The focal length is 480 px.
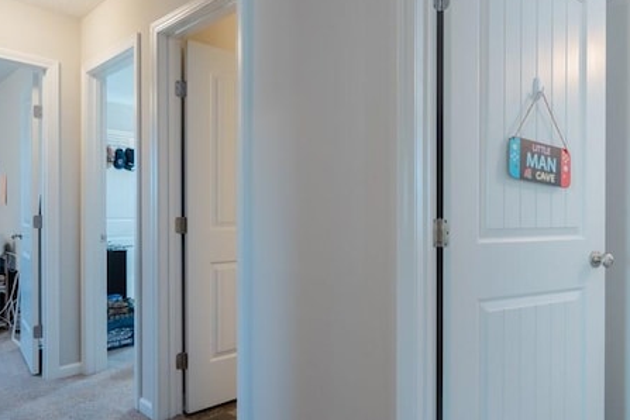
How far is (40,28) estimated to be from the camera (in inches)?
116

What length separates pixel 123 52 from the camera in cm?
272

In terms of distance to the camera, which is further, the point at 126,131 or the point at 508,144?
the point at 126,131

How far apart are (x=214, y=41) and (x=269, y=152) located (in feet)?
3.91

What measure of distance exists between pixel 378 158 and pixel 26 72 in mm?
3668

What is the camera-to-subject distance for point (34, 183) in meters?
3.06

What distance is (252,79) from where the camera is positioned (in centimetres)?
196

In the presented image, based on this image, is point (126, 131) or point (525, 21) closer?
point (525, 21)

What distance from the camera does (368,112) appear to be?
1.56m

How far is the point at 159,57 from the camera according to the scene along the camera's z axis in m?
2.44

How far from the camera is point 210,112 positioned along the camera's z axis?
260cm

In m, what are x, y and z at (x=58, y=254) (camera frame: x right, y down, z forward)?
(-1.66, 0.29, 2.99)

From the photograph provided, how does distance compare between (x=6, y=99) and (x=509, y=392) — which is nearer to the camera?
(x=509, y=392)

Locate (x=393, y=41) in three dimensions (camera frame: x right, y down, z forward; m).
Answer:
(0.24, -0.51, 1.49)

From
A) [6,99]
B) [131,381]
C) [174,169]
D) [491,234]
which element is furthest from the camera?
[6,99]

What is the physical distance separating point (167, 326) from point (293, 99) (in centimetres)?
139

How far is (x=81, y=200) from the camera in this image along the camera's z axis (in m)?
3.10

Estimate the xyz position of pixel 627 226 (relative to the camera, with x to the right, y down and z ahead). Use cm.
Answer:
(138, 7, 225)

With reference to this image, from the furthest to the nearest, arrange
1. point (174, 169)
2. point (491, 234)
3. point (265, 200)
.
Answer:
point (174, 169) → point (265, 200) → point (491, 234)

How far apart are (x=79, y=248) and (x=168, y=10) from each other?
66.0 inches

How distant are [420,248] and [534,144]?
59cm

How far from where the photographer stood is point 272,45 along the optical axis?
1876 millimetres

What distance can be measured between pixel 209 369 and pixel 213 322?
264mm
